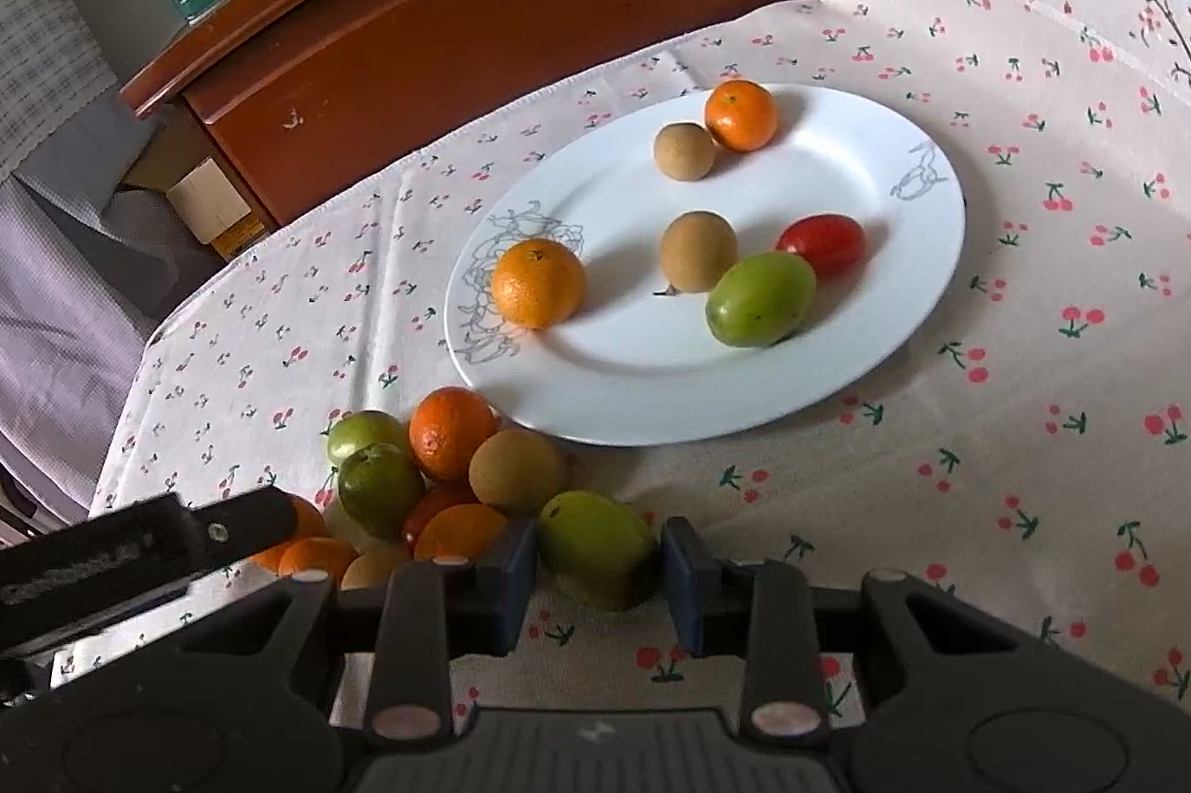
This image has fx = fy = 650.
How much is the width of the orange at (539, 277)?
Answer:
3.4 centimeters
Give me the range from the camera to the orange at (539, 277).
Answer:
22.5 centimeters
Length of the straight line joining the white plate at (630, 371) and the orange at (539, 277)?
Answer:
4.8 centimeters
